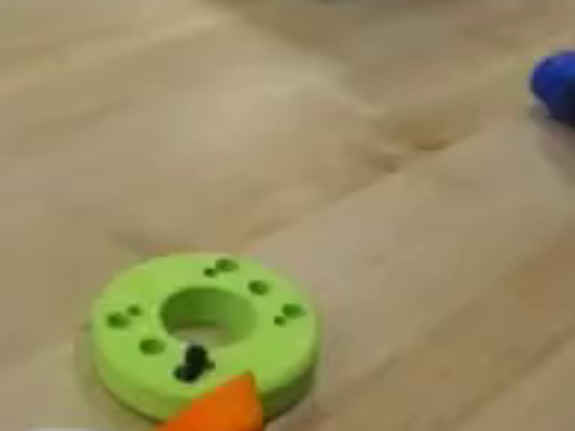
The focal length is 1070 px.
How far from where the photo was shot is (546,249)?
1.709 ft

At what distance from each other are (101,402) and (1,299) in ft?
0.24

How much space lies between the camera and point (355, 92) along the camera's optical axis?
25.03 inches

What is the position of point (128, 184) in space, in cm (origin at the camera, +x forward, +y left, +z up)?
(52.6, 7.7, 1.4)

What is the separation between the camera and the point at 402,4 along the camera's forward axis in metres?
0.75

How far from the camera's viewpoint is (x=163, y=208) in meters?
0.51

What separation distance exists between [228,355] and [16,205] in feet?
0.52

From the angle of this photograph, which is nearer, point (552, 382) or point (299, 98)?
point (552, 382)

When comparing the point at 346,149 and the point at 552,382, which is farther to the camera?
the point at 346,149

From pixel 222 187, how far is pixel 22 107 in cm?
12.3

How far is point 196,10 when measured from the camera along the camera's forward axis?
0.70 metres

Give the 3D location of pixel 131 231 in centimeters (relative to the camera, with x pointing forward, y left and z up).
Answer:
(49.2, 7.1, -0.8)

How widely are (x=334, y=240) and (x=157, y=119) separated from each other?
0.14 meters

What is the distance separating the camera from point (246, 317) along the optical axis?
42.7 cm

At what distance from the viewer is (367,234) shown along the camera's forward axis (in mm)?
513

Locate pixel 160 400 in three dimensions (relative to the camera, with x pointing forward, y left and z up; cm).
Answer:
(38.2, 4.6, -6.6)

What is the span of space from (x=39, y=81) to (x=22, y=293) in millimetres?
189

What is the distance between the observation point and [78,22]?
0.67 metres

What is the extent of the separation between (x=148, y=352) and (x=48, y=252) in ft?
0.31

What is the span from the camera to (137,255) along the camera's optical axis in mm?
478
